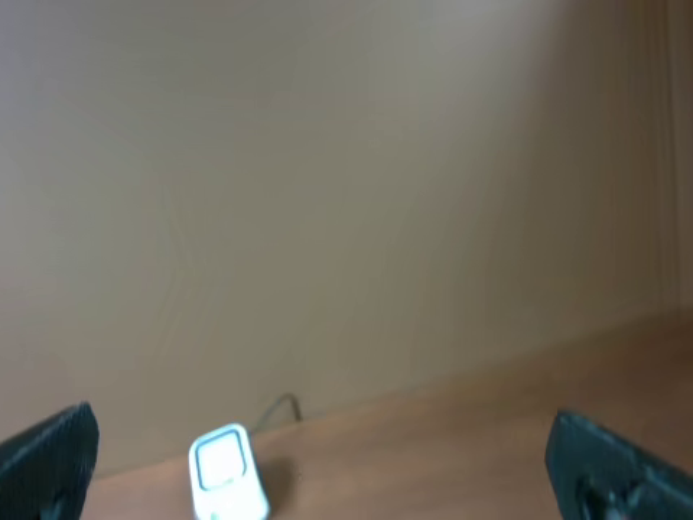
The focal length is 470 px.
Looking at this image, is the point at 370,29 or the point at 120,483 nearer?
the point at 370,29

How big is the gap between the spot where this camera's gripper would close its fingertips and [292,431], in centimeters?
74.8

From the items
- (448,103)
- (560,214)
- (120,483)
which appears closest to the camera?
(448,103)

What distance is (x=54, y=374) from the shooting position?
0.740m

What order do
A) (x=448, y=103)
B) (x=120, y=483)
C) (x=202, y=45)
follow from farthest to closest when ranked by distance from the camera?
1. (x=120, y=483)
2. (x=448, y=103)
3. (x=202, y=45)

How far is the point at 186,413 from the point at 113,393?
0.414ft

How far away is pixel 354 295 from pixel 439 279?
134 millimetres

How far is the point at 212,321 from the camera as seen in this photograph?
72.9cm

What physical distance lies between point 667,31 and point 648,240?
0.295 m

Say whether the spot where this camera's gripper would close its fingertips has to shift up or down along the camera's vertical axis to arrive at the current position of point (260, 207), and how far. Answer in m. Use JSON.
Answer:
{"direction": "up", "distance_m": 0.111}

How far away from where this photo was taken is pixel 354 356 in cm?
77.1

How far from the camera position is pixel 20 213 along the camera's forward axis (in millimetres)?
644

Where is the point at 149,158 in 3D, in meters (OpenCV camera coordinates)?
(-0.274, -0.141, 0.634)

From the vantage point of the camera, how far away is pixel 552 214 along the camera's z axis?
2.343 ft

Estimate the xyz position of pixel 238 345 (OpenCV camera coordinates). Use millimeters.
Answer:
(-174, 138, 747)

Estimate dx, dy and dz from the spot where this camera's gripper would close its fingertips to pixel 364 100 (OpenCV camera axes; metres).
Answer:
(0.029, -0.251, 0.542)

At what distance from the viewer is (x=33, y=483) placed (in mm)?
72

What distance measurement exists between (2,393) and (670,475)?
0.939m

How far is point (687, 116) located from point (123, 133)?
0.789 meters

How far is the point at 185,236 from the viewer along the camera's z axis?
2.221 ft

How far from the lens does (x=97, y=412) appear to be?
773 millimetres

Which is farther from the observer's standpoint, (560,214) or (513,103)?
(560,214)

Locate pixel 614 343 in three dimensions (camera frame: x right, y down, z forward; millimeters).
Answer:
(426, 132, 765)

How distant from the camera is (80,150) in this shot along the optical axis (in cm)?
62.2

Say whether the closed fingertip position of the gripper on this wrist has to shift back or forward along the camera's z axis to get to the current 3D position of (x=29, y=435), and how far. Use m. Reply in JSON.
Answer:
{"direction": "back", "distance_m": 0.021}

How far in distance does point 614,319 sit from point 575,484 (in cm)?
80.6

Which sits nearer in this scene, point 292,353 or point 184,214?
point 184,214
